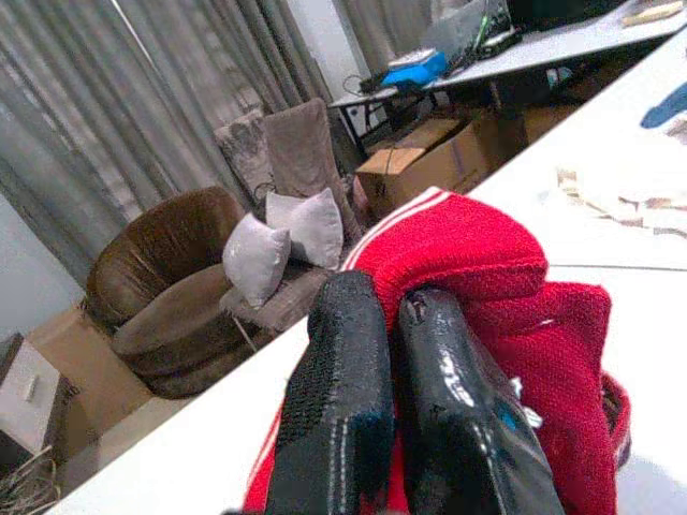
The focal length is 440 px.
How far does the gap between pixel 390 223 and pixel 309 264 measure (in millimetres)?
1217

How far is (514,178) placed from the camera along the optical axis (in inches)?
27.35

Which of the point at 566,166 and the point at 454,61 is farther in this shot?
the point at 454,61

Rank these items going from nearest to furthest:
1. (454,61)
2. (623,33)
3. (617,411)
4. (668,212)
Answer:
1. (617,411)
2. (668,212)
3. (623,33)
4. (454,61)

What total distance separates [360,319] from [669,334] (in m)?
0.40

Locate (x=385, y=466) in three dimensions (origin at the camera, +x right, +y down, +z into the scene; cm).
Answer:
(0.5, 2.9, 6.1)

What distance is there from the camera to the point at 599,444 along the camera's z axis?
0.336ft

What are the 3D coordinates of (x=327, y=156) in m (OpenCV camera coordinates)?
(-0.055, -0.298, 1.291)

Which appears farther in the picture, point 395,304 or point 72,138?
point 72,138

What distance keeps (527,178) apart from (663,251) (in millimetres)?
271

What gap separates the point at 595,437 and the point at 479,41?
63.09 inches

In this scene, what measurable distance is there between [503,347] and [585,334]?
2.1 cm

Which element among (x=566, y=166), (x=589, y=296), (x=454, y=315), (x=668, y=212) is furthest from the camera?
(x=566, y=166)

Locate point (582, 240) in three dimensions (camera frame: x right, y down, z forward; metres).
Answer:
(0.267, -0.019, 0.497)

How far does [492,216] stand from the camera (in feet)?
0.34

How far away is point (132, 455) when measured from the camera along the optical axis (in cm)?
53.5

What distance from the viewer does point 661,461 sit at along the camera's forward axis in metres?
0.29

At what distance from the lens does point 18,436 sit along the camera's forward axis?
111.0 centimetres

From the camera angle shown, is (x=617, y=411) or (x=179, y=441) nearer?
(x=617, y=411)

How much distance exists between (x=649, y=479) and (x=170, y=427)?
49.9 centimetres

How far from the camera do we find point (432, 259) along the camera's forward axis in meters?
0.09

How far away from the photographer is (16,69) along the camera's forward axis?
4.984 feet

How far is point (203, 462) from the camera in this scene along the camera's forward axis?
18.57 inches
